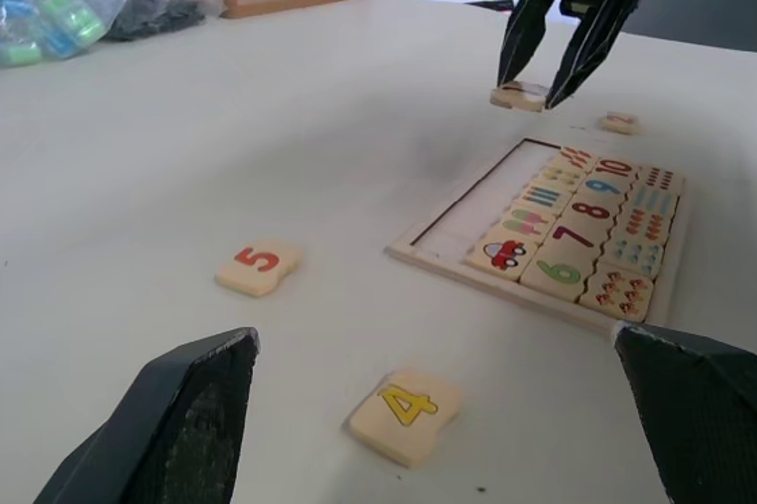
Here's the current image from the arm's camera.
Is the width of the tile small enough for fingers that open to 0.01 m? no
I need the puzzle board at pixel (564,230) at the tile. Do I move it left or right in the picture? left
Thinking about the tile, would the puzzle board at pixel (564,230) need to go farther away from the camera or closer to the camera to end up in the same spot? closer
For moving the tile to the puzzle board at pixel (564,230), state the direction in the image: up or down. up
